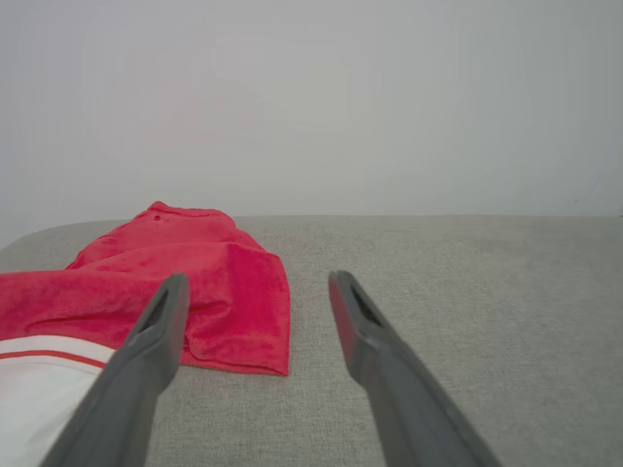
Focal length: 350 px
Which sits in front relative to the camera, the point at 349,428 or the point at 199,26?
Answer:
point at 349,428
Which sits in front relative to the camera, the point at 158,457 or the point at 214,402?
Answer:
point at 158,457
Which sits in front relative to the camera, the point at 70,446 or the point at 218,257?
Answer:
point at 70,446
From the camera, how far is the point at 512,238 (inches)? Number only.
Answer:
16.4
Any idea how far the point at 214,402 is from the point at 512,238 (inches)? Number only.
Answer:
14.0
